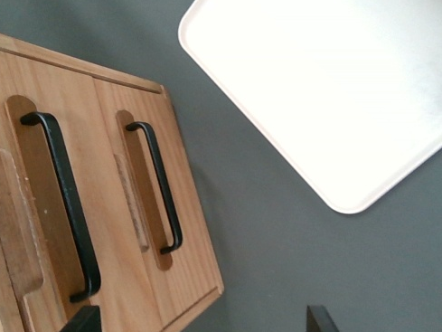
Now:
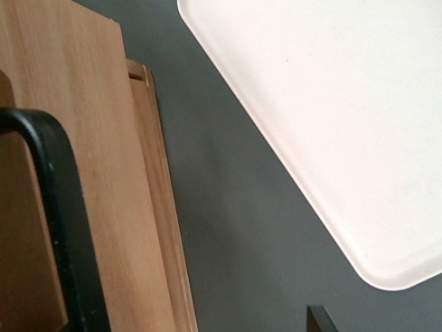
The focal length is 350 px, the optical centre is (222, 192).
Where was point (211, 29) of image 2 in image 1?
[204, 52]
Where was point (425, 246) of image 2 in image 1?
[373, 177]
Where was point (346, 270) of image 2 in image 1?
[322, 207]
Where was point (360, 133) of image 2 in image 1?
[313, 104]
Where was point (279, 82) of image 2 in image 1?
[254, 80]
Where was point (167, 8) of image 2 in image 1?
[172, 43]
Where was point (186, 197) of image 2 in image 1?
[201, 174]
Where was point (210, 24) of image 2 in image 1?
[202, 49]
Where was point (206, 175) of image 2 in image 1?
[213, 155]
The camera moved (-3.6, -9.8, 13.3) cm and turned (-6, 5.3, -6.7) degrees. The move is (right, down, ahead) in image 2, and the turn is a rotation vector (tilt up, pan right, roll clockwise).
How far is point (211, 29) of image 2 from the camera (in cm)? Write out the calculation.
In image 1: (204, 52)
Lens distortion: small
With the camera's turn undone = (204, 52) rotated by (6, -5.3, 6.7) degrees = (189, 3)
Shift in y = 3 − 29 = -26 px
Pixels from centre = 3 − 192 = -189 px
Depth = (focal length × move down − pixels from centre × move ahead) / shift = (350 × (-9.8) − (-189) × 13.3) / (-26) = (-3430 − (-2513.7)) / (-26) = -916.3 / (-26) = 35.2 cm
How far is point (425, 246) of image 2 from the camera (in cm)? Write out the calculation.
In image 1: (373, 177)
Lens distortion: small
With the camera's turn undone = (373, 177) rotated by (6, -5.3, 6.7) degrees = (340, 157)
Shift in y = 157 − 246 = -89 px
Pixels from centre = 157 − 192 = -35 px
Depth = (focal length × move down − pixels from centre × move ahead) / shift = (350 × (-9.8) − (-35) × 13.3) / (-89) = (-3430 − (-465.5)) / (-89) = -2964.5 / (-89) = 33.3 cm
